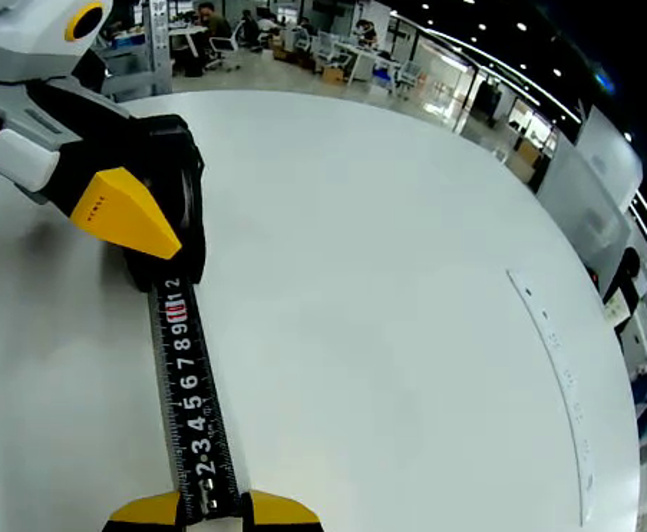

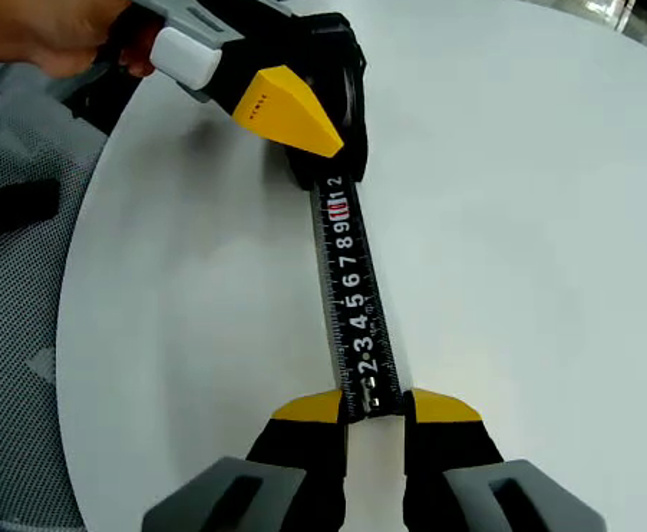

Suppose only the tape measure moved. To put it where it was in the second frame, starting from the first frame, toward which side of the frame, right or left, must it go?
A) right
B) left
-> A
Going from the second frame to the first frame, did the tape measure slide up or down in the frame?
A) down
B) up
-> A
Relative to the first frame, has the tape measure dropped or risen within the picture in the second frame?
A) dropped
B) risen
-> B
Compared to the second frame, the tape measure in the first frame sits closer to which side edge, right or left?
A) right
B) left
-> B
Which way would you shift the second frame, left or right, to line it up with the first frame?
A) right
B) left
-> B
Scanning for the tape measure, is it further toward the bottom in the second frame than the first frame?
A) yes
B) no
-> B
